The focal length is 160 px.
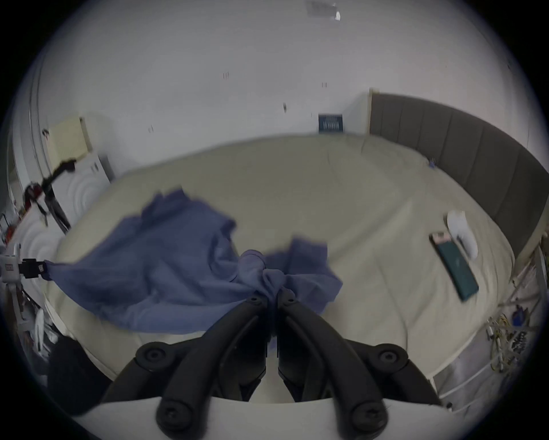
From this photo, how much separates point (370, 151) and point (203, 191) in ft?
2.15

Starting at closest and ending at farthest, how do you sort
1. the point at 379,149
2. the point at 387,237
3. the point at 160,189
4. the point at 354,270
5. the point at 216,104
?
1. the point at 354,270
2. the point at 387,237
3. the point at 160,189
4. the point at 379,149
5. the point at 216,104

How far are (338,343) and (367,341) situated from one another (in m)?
0.16

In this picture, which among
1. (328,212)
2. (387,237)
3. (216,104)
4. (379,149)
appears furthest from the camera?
(216,104)

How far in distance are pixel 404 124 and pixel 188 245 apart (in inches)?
39.74

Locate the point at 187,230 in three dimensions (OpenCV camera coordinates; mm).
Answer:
(-182, 20, 307)

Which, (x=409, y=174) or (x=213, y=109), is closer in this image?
(x=409, y=174)

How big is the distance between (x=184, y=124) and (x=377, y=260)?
49.26 inches

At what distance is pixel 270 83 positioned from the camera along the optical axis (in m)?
0.78

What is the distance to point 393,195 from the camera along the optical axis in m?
0.34

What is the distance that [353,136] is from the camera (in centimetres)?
78.6

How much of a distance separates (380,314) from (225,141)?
1.17 meters

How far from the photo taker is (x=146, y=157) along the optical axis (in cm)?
97.2

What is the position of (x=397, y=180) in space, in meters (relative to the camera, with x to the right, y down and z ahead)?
(0.368, -0.121, 0.388)

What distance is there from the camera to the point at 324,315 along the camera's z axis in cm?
18.0

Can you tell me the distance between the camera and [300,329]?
0.209ft

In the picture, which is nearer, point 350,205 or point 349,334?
point 349,334

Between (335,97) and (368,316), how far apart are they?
3.910 ft

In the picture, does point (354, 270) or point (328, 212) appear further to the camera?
point (328, 212)

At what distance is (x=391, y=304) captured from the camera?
173mm

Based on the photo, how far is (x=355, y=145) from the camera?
25.18 inches

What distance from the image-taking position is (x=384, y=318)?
0.16m

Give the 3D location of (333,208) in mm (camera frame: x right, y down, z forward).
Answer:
(127, -25, 333)
